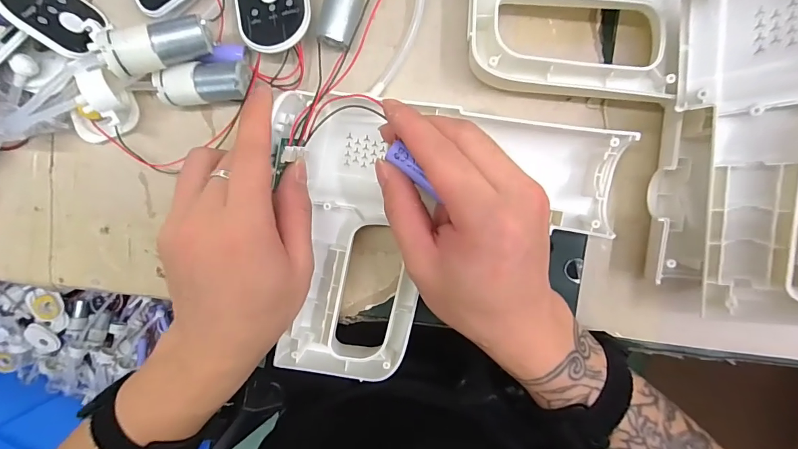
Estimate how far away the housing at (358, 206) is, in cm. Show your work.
Endpoints: (271, 137), (639, 137)
Actual span: about 23.4 cm
Span in the image = 639 - 271 = 368 px
Focal length: about 400 px
Depth = focal length * actual span / span in the image = 400 * 23.4 / 368 = 25.4 cm
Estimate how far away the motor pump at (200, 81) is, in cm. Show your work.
Endpoints: (153, 86), (251, 76)
Actual span: about 6.5 cm
Span in the image = sqrt((251 - 153)^2 + (86 - 76)^2) = 99 px
Depth = focal length * actual span / span in the image = 400 * 6.5 / 99 = 26.3 cm
